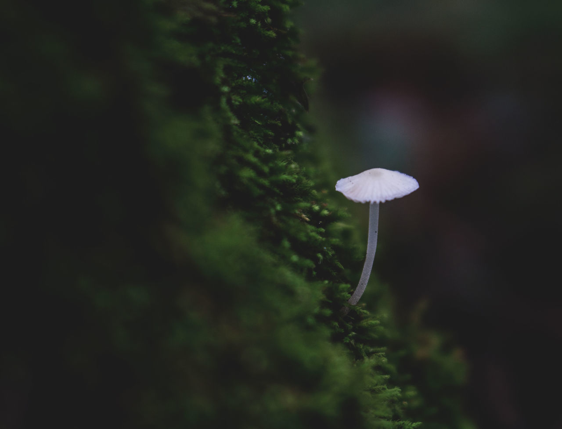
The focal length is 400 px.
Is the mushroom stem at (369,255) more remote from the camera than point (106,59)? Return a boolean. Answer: true
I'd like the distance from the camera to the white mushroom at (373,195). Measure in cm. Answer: Close to 6 cm.
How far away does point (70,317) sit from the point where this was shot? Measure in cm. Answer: Point (70,317) sits about 4 cm away.
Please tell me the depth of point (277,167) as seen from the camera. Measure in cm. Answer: 7 cm from the camera.
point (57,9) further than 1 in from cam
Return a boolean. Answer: true
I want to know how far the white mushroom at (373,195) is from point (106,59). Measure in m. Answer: Estimated: 0.04 m.
